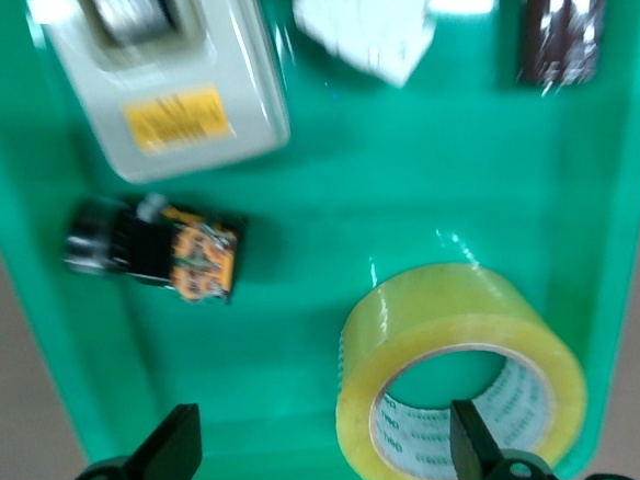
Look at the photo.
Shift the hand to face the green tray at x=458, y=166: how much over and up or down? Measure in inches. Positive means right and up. (2.3, 3.8)
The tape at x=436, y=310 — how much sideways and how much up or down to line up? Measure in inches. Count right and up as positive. (1.8, 1.4)
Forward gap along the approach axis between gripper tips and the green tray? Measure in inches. 1.4
